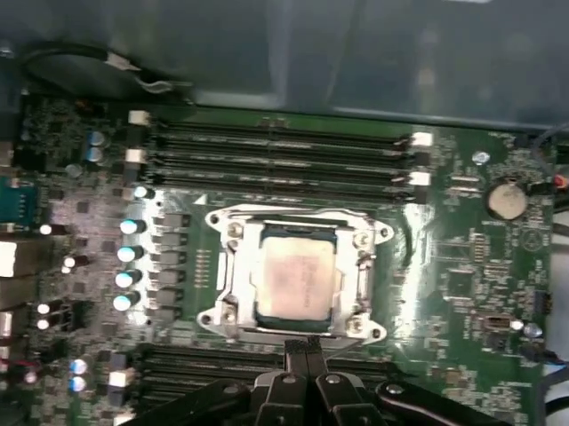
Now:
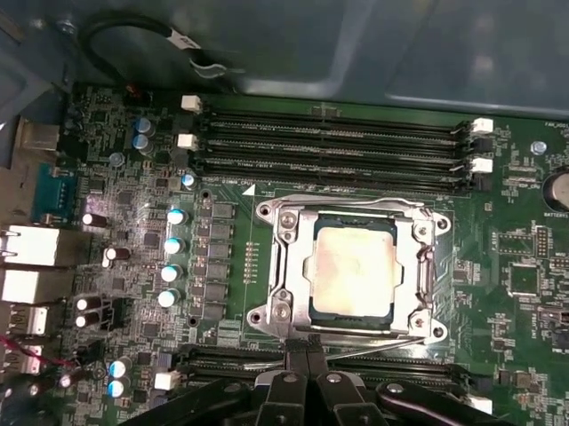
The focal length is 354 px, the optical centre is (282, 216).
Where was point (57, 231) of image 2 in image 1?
[13, 244]
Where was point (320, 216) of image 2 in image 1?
[267, 225]
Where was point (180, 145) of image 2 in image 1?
[128, 161]
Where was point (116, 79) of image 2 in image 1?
[66, 94]
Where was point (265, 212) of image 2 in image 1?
[215, 221]
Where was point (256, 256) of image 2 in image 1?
[207, 262]
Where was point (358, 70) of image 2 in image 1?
[297, 88]
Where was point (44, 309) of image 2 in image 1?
[9, 313]
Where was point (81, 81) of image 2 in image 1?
[36, 92]
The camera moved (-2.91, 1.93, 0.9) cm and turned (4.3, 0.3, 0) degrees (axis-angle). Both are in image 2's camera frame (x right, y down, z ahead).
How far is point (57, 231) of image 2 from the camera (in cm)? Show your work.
Same point in image 1: (13, 244)
Lens distortion: small
Corrected for the turn = (13, 244) rotated by (-4.3, -0.3, 0) degrees = (8, 271)
Shift in x = 8 - 57 = -49 px
Pixels from centre = 8 - 282 = -274 px
Depth = (focal length * move right - pixels from centre * move ahead) / shift = (354 * (-2.91) - (-274) * 0.9) / (-49) = (-1030.14 - (-246.6)) / (-49) = -783.54 / (-49) = 16.0 cm
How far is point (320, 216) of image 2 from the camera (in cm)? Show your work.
Same point in image 1: (267, 225)
Lens distortion: small
Corrected for the turn = (267, 225) rotated by (-4.3, -0.3, 0) degrees = (265, 252)
Shift in x = 265 - 320 = -55 px
Pixels from centre = 265 - 282 = -17 px
Depth = (focal length * move right - pixels from centre * move ahead) / shift = (354 * (-2.91) - (-17) * 0.9) / (-55) = (-1030.14 - (-15.3)) / (-55) = -1014.84 / (-55) = 18.5 cm
